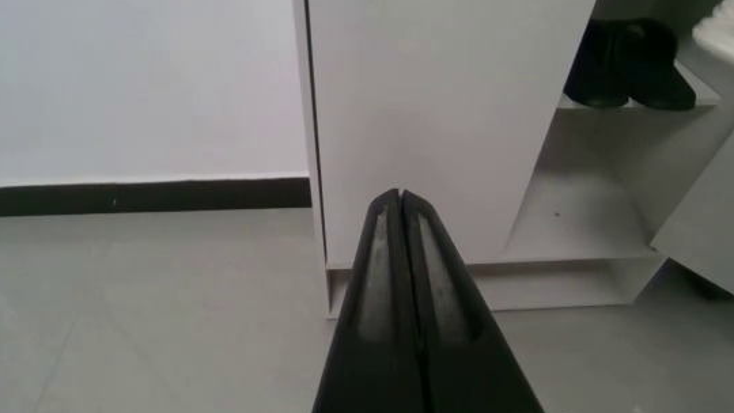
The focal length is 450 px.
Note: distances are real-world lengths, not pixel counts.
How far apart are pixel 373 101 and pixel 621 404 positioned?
0.635m

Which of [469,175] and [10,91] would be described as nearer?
[469,175]

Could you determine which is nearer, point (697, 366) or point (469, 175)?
point (469, 175)

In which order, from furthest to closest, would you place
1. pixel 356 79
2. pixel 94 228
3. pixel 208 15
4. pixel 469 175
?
pixel 94 228, pixel 208 15, pixel 469 175, pixel 356 79

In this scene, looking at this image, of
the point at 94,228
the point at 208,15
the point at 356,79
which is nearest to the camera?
the point at 356,79

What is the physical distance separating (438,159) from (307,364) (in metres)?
0.409

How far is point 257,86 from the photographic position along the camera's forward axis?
76.9 centimetres

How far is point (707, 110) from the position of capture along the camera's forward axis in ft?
2.012

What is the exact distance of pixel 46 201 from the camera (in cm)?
89.1

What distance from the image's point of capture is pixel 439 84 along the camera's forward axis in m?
0.459

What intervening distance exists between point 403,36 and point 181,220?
2.227 ft

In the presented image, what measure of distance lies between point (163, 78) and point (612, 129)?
0.806m

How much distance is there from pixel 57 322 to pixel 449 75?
0.768m

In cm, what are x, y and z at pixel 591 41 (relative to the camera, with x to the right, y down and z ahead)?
(32.2, -23.6, 64.8)

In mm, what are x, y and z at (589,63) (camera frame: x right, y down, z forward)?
(305, -197, 620)

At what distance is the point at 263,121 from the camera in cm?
81.8

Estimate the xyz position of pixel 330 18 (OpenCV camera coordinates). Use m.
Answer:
(-0.032, -0.166, 0.399)

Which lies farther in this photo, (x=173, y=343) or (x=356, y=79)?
(x=173, y=343)

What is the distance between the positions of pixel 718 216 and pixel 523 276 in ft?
1.024

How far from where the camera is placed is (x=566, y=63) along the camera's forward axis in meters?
0.460

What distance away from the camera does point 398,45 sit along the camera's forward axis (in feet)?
1.393

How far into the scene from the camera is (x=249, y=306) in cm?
78.9

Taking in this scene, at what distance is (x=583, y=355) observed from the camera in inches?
29.84
